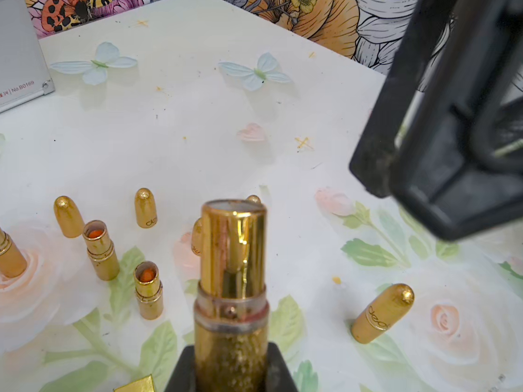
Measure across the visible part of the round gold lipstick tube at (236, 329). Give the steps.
True size ≈ 1.9 cm
Edges: (194, 329), (267, 329)
Size in pixels = 267 − 194 = 73 px
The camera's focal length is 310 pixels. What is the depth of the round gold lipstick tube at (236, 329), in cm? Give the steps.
Distance from the camera = focal length × true size ÷ size in pixels = 310 × 1.9 ÷ 73 = 8.1 cm
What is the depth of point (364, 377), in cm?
24.1
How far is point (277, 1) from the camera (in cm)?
68.1
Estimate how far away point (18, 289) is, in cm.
25.5
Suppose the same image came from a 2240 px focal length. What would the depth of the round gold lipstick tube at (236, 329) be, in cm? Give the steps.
Distance from the camera = focal length × true size ÷ size in pixels = 2240 × 1.9 ÷ 73 = 58.3 cm
